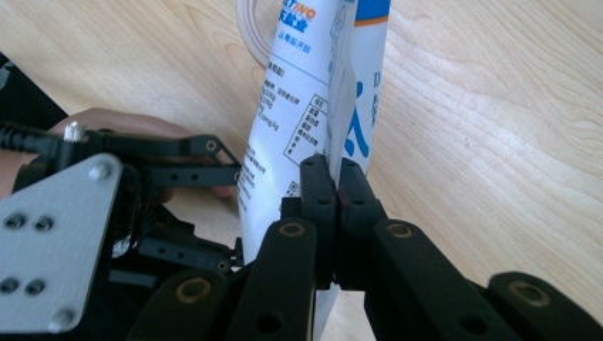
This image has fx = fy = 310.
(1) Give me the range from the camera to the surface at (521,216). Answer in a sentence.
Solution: The distance from the camera to the surface at (521,216) is 25.4 cm.
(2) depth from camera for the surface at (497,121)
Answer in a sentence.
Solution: As far as I can tell, the surface at (497,121) is 25.1 cm from the camera.
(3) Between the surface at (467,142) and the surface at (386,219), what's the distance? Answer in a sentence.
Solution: The distance of the surface at (467,142) from the surface at (386,219) is about 21.2 cm.
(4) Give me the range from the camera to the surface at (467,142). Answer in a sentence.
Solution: The surface at (467,142) is at a depth of 25.3 cm.
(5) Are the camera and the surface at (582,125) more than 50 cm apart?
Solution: No.
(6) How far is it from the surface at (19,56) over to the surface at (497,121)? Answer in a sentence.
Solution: Between the surface at (19,56) and the surface at (497,121), the distance is 41.0 cm.
